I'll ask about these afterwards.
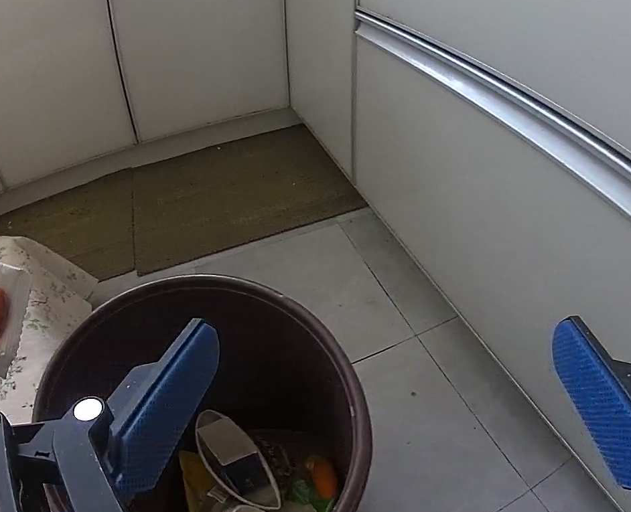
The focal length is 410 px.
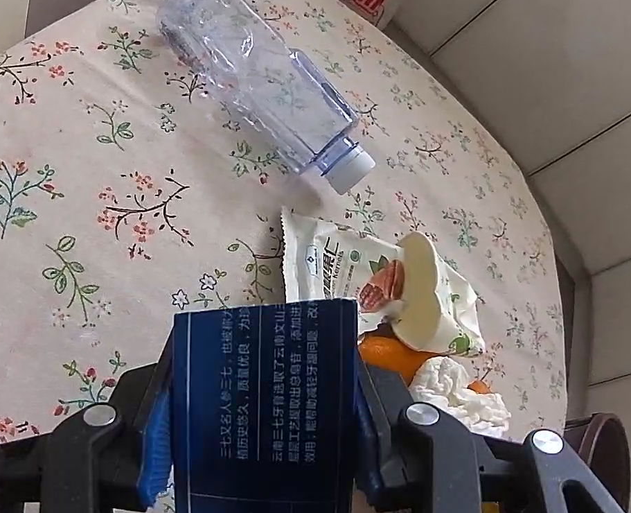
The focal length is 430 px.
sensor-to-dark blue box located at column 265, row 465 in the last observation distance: 0.08 m
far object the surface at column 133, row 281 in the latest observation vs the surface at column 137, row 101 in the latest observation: the surface at column 137, row 101 in the latest observation
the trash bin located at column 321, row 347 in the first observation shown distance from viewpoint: 0.30 m
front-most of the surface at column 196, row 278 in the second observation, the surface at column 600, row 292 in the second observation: the surface at column 196, row 278 in the second observation
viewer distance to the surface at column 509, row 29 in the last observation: 0.78 m
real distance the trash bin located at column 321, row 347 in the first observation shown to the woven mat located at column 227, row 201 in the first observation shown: 0.65 m
